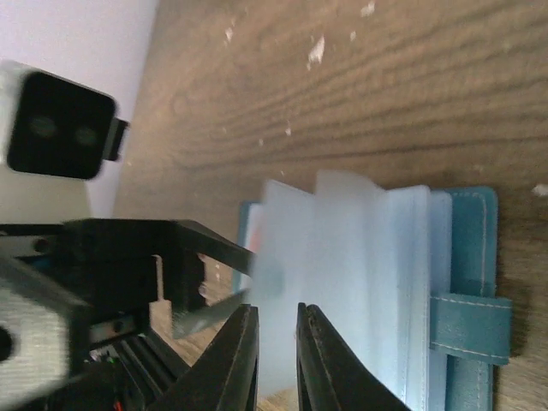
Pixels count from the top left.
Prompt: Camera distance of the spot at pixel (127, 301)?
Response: Its depth is about 7.0 inches.

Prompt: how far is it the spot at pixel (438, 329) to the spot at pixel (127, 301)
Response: I get 5.9 inches.

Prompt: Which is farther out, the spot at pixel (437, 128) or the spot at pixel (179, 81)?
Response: It would be the spot at pixel (179, 81).

